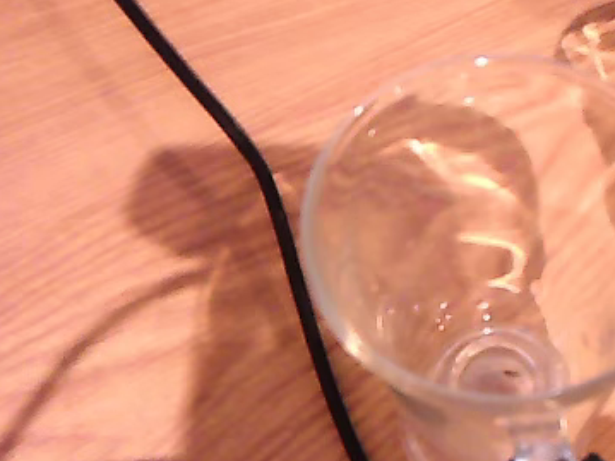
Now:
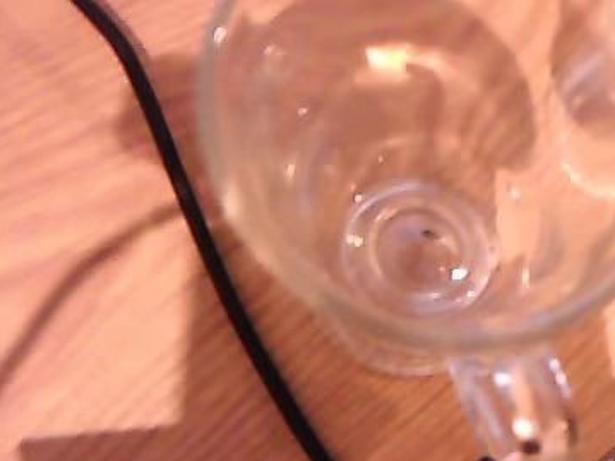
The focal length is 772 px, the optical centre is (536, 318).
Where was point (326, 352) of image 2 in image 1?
[409, 444]
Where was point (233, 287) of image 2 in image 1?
[335, 380]
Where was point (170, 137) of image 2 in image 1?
[290, 247]
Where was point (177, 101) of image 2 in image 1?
[296, 215]
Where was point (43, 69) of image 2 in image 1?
[183, 181]
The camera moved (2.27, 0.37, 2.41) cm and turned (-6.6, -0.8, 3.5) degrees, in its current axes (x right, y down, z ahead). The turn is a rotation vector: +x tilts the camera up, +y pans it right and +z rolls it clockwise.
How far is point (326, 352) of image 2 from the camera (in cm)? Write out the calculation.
Match in image 1: (409, 444)
Lens distortion: small
With the camera's turn undone = (409, 444) rotated by (6.6, 0.8, -3.5) degrees = (427, 361)
Parallax in x = 427 - 326 = 101 px
Pixels from centre = 427 - 536 = -109 px
Depth = (focal length × move right - pixels from centre × move ahead) / parallax = (772 × 2.27 - (-109) × 2.41) / 101 = (1752.44 - (-262.69)) / 101 = 2015.13 / 101 = 20.0 cm
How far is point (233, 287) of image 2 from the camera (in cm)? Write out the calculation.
Match in image 1: (335, 380)
Lens distortion: small
With the camera's turn undone = (335, 380) rotated by (6.6, 0.8, -3.5) degrees = (349, 303)
Parallax in x = 349 - 233 = 116 px
Pixels from centre = 349 - 536 = -187 px
Depth = (focal length × move right - pixels from centre × move ahead) / parallax = (772 × 2.27 - (-187) × 2.41) / 116 = (1752.44 - (-450.67)) / 116 = 2203.11 / 116 = 19.0 cm
